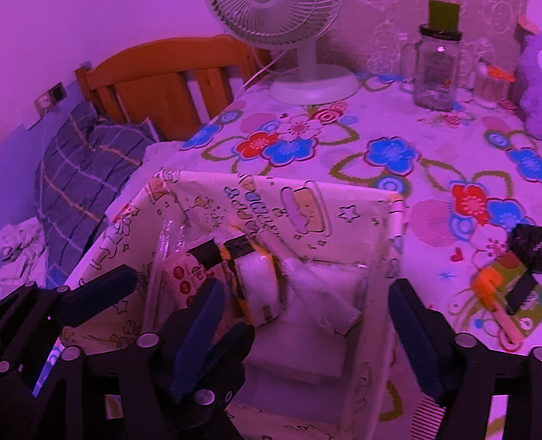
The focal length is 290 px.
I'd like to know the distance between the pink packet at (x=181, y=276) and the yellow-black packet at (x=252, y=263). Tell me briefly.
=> Straight line: 4.9 cm.
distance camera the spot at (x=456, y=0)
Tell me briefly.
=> The camera is 32.2 cm from the spot at (x=456, y=0).
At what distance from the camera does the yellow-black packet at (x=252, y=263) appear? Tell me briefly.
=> I'd estimate 17.2 cm.
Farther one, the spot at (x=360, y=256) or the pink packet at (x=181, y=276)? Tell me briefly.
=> That's the spot at (x=360, y=256).
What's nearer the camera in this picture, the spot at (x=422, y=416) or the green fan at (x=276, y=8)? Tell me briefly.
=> Closer: the spot at (x=422, y=416)
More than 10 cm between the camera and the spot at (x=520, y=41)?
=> Yes
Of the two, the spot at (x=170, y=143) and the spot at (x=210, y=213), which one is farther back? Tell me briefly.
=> The spot at (x=170, y=143) is more distant.
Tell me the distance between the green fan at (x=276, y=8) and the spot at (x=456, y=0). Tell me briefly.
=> Looks like 35.1 cm.
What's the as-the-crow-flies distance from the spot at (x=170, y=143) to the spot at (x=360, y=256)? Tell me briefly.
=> Around 57.5 cm, point to point.
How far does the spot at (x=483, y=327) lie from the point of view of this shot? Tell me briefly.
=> Around 17.6 cm.
